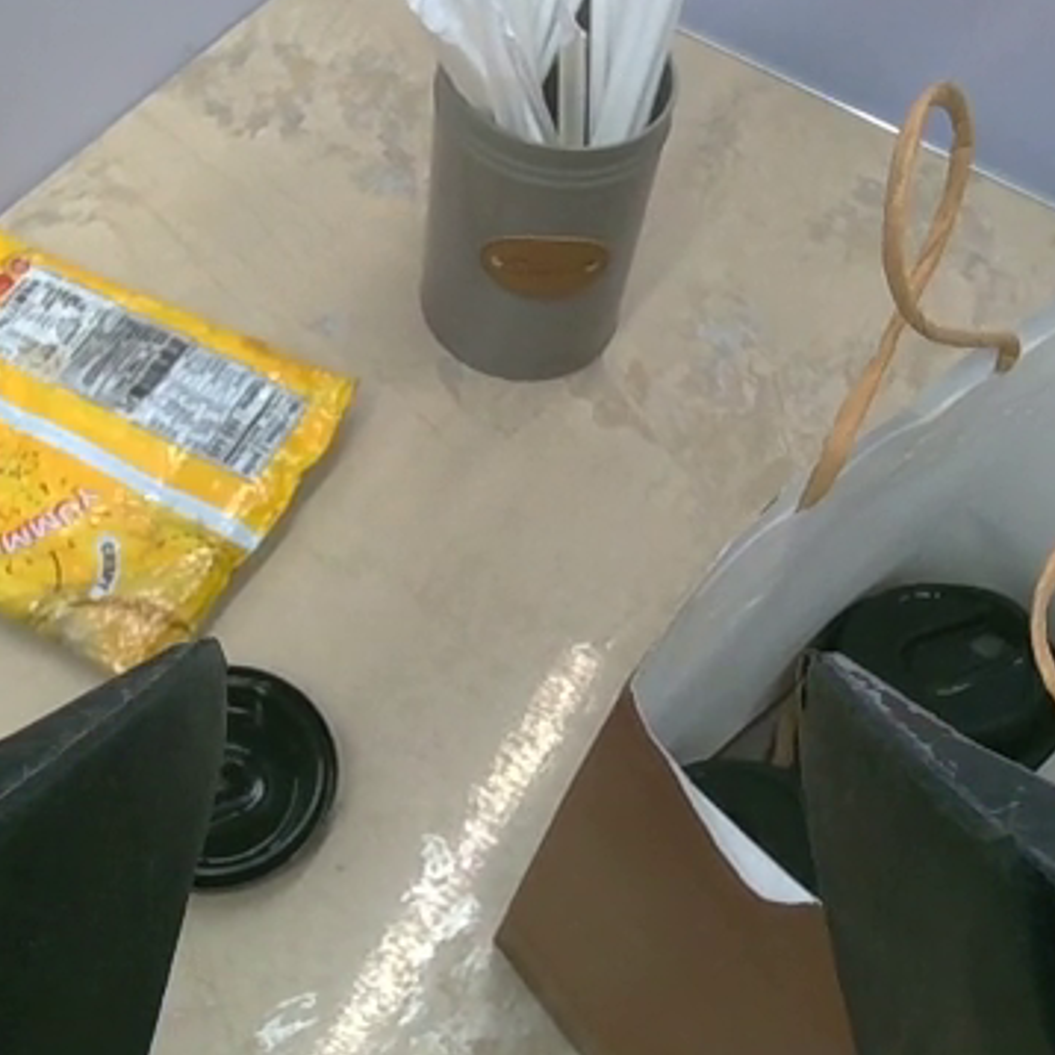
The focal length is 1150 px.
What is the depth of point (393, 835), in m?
0.463
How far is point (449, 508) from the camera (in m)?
0.545
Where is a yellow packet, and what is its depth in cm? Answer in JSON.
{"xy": [63, 446], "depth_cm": 50.0}
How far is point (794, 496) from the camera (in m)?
0.256
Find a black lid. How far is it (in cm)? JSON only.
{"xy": [278, 773], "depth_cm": 45.4}
